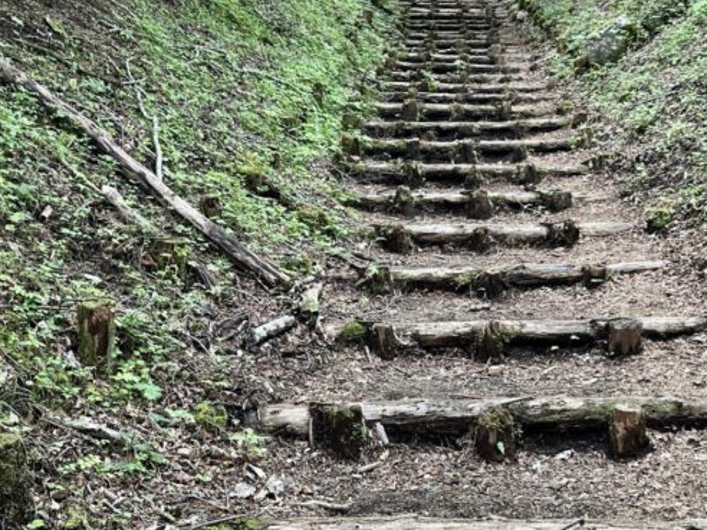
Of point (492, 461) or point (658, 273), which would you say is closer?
point (492, 461)

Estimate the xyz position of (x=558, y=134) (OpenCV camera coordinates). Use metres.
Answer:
(2.30, -1.46, 9.07)

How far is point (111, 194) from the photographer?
527 cm

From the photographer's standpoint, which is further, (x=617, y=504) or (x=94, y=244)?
(x=94, y=244)

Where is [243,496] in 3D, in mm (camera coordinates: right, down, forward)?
(-496, 1064, 3865)

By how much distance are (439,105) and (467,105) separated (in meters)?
0.36

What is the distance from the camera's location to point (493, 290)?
5.99m

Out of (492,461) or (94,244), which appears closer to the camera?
(492,461)

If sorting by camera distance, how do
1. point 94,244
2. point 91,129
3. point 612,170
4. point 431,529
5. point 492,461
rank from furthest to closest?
point 612,170 > point 91,129 > point 94,244 > point 492,461 > point 431,529

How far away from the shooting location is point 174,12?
8580 millimetres

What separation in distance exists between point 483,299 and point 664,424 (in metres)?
1.97

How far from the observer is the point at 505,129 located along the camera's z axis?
30.8ft

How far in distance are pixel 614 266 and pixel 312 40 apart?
6133 millimetres

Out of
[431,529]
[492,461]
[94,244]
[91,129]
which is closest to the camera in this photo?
[431,529]

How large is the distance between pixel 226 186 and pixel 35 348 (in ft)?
8.63

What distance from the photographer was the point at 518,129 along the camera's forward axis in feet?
30.6

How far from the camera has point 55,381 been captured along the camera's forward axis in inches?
152

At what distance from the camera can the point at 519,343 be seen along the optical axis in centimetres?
518

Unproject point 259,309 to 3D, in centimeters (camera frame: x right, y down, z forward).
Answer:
(-58, 28, 525)

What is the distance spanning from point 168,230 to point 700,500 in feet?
11.6

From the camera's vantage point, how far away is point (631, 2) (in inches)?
435

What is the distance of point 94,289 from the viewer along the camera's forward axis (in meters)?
4.52

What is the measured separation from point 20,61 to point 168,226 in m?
1.76
